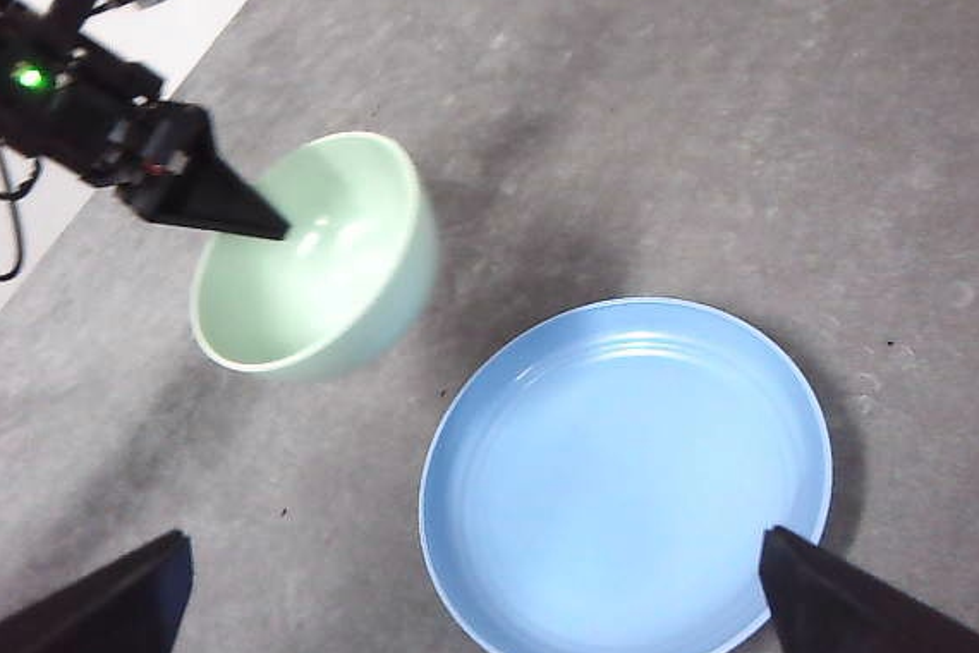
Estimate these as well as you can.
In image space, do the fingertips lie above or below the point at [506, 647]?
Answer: In the picture, the fingertips are above the point at [506, 647].
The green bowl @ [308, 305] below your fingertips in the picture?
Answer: No.
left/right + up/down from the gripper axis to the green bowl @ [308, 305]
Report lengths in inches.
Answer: The alignment correction needed for the green bowl @ [308, 305] in the gripper's own frame is 3.7 inches left and 2.0 inches down.
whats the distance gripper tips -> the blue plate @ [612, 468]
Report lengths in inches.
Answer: The gap is 10.8 inches.
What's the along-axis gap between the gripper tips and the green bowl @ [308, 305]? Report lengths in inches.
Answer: 12.2 inches ahead.
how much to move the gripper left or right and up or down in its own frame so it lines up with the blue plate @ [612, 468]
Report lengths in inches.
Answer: Move the gripper 2.7 inches right and 4.5 inches down.
